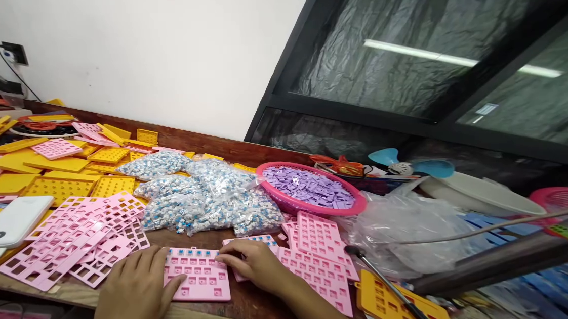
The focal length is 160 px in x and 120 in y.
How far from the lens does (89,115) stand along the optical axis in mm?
474

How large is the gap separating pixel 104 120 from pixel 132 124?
0.460 feet

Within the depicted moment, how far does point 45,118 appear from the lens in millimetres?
318

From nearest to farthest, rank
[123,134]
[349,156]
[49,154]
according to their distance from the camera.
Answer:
[49,154] < [123,134] < [349,156]

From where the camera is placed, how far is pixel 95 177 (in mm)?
305

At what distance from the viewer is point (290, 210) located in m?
0.56

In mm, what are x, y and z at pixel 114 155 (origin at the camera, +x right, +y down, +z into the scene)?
(-617, -24, 419)

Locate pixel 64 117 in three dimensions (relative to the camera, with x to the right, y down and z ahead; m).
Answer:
(-0.881, -0.251, 0.375)

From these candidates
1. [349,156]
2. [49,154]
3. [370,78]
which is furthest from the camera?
[349,156]

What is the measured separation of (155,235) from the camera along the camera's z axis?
28.5cm

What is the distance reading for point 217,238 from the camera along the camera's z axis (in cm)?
37.4

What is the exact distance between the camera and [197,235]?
349 millimetres

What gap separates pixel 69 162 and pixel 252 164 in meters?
0.76

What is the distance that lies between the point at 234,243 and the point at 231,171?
29.0 cm

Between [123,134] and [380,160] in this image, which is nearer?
[123,134]

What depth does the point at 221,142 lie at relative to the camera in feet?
2.38

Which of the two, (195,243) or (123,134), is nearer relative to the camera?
(195,243)

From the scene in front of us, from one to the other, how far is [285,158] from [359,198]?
36.6 centimetres

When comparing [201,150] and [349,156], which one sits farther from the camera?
[349,156]

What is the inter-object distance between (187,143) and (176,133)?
0.278ft

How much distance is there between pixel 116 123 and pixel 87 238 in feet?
2.32

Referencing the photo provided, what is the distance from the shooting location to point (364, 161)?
1210mm

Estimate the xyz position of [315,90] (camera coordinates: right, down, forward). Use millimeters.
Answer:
(126, -428, 907)
